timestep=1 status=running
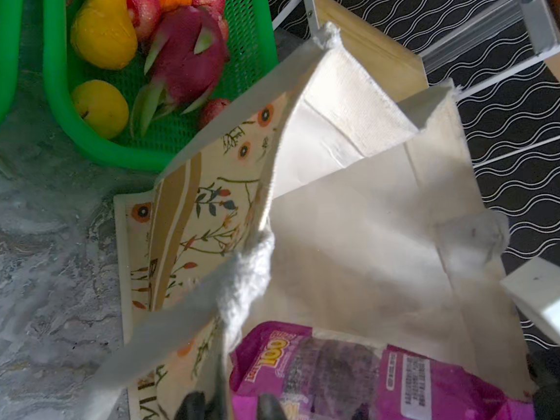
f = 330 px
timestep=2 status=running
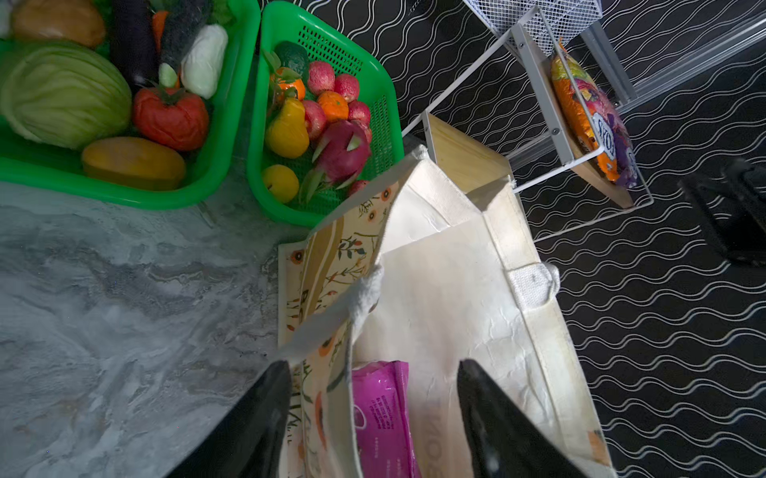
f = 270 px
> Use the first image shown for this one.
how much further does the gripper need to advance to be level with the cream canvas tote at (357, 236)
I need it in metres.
0.160 m.
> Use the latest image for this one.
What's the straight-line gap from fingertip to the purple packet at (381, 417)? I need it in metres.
0.238 m.
